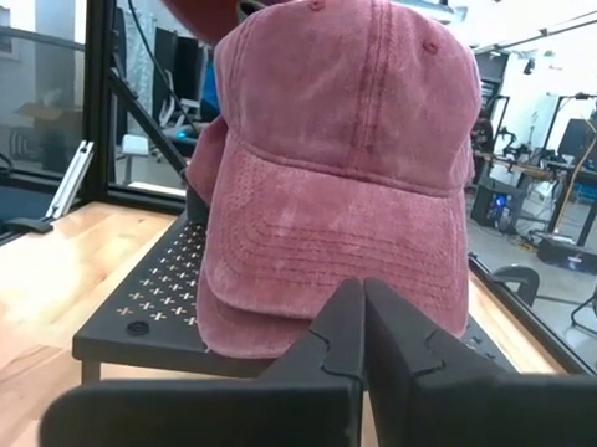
<question>Which lies at the greater depth: the point at column 560, row 222 or the point at column 472, row 99?</question>
<answer>I think the point at column 560, row 222.</answer>
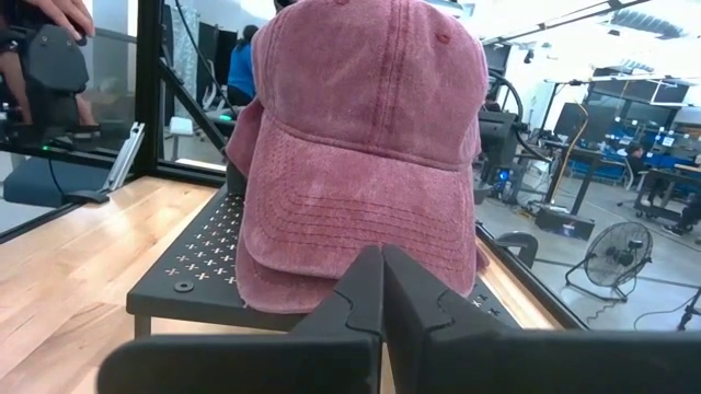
<question>Which lies at the greater depth: the point at column 377, row 151 or the point at column 581, row 24?</question>
<answer>I think the point at column 581, row 24.</answer>
